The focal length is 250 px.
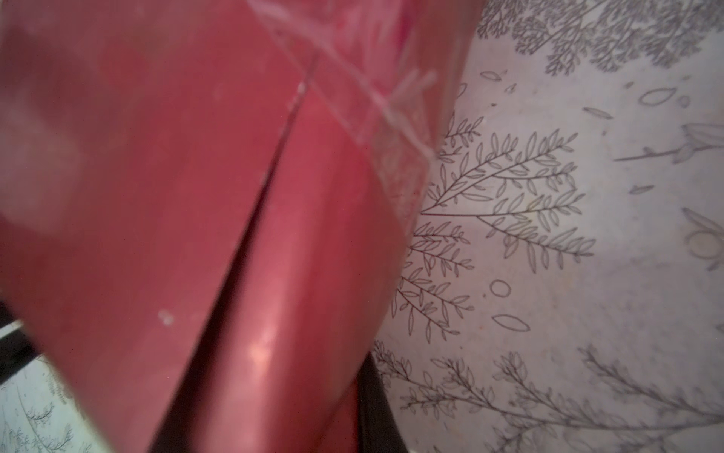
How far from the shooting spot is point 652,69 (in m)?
0.082

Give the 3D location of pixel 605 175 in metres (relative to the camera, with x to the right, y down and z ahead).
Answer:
(0.082, -0.014, 0.084)

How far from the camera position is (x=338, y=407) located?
65 millimetres

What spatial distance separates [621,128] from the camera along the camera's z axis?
8.4 cm

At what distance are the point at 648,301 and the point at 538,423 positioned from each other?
50mm

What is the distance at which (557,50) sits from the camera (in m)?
0.092

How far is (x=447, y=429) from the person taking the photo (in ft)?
0.311

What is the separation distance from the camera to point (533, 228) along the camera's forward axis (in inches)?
3.55

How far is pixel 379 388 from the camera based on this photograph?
0.244ft

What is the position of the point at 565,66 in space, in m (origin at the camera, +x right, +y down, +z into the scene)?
(0.074, -0.051, 0.090)

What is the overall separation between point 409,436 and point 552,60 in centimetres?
14.3

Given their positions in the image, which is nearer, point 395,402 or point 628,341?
point 628,341

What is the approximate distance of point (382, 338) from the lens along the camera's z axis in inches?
4.20

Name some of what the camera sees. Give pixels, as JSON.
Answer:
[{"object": "paper", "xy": [157, 176]}]

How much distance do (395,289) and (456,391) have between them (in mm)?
41

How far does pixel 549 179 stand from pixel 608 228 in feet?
0.074
